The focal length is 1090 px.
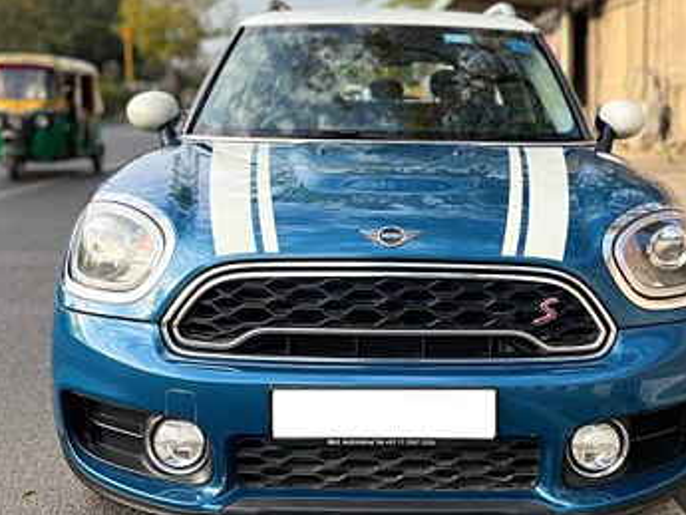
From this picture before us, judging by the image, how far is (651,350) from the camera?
2.55 metres

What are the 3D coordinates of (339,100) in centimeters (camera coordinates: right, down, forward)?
(-1, -56, 389)

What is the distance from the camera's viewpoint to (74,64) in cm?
1645

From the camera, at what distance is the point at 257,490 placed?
2519mm

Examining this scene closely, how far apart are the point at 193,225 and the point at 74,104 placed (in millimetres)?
14004

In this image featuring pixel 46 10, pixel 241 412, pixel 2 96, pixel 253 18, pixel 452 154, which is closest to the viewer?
pixel 241 412

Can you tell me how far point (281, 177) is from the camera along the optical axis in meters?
3.02

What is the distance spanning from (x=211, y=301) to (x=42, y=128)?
533 inches

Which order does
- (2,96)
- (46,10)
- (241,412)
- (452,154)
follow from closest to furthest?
(241,412) < (452,154) < (2,96) < (46,10)

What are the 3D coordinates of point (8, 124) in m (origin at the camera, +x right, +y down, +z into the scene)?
(-4.59, -1.84, 15.27)

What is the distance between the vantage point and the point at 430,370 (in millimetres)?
2464

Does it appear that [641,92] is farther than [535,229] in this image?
Yes

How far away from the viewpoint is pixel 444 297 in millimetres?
2523

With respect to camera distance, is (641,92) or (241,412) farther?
(641,92)

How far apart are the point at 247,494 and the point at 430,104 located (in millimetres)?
1811

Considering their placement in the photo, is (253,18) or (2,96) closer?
(253,18)

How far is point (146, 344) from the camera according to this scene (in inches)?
102

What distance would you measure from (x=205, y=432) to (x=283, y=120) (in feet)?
5.12

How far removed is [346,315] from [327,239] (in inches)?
7.7

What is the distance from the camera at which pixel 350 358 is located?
2493 millimetres

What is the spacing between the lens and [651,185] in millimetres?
3164

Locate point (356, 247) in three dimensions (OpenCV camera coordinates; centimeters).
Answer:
(3, -2, 256)

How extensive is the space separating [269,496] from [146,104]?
6.59 feet
